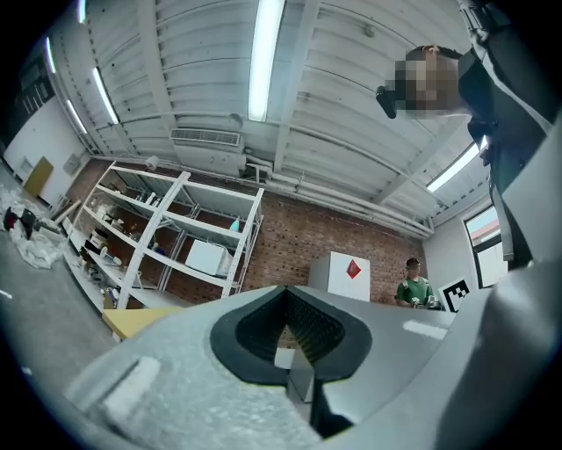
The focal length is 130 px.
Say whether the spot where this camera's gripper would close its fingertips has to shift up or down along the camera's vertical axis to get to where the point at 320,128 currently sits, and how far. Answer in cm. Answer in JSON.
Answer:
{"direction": "up", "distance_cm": 119.6}

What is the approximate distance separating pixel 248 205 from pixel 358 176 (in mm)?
1742

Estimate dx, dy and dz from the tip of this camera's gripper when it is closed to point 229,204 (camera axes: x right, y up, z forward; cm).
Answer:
(-64.2, 24.1, 139.1)

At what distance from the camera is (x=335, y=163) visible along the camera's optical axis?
1827mm

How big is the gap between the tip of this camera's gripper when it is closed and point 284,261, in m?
1.68

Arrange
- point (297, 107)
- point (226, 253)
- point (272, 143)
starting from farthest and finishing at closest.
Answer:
point (272, 143), point (297, 107), point (226, 253)

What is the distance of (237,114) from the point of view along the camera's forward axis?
1.11 metres

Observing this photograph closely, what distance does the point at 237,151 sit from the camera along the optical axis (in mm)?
1703

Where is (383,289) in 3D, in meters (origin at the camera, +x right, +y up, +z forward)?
(1.578, -1.096, 1.642)

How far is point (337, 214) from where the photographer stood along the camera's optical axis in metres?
2.18

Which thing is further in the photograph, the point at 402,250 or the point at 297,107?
the point at 402,250

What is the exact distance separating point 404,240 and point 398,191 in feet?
4.11

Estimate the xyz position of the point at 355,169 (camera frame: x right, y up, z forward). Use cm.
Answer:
(110.7, 78.2, 180.8)

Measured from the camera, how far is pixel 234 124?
1.21 metres

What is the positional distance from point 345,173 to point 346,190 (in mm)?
389

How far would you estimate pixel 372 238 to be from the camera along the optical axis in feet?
6.72

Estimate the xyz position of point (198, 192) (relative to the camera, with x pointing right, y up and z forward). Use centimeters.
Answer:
(-99.0, 33.1, 138.7)

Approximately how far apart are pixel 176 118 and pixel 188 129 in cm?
49.8

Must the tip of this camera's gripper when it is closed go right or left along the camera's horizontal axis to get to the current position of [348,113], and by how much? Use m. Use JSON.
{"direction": "right", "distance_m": 0.735}

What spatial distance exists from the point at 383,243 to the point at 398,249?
421mm

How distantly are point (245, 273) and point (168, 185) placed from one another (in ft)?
4.97

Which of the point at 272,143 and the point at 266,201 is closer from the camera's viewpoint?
the point at 272,143

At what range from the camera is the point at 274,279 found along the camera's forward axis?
1586 millimetres

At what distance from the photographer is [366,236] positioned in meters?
2.05

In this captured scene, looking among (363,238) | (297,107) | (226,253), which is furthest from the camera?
(363,238)

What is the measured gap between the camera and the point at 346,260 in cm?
119.5

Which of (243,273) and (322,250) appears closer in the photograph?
(243,273)
